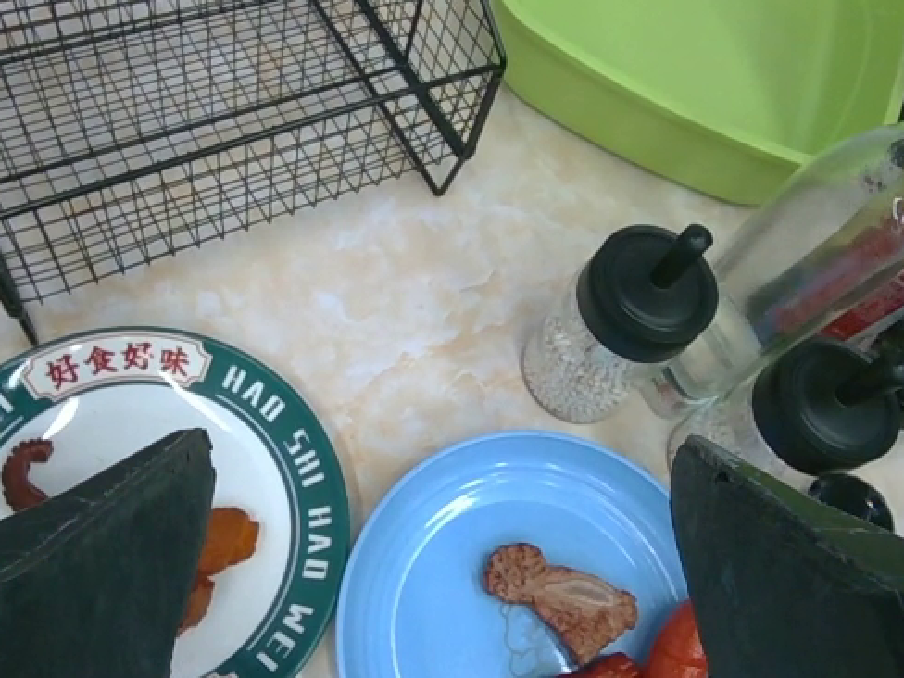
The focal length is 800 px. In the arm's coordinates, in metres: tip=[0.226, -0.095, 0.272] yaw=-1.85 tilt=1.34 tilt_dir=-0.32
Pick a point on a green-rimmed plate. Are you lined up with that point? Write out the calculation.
Green-rimmed plate: pixel (112, 388)
Where the gripper would land, going straight down: (330, 627)
Error right in the picture ≈ -0.115 m
Error up in the picture ≈ 0.110 m
Picture right, in the arm's axes = (cos(yaw), sin(yaw)) = (cos(-1.85), sin(-1.85)) = (-0.276, -0.961)
Picture up, in the arm's axes = (-sin(yaw), cos(yaw)) = (0.961, -0.276)
Move = error right × picture right + error up × picture up = -0.115 × (-0.276, -0.961) + 0.110 × (0.961, -0.276) = (0.137, 0.080) m
Goal = tip + move = (0.226, -0.095) + (0.137, 0.080) = (0.363, -0.015) m
Length of the move = √(0.137² + 0.080²) = 0.159 m
Lined up (within 0.02 m)? 0.159 ≥ 0.02, so no
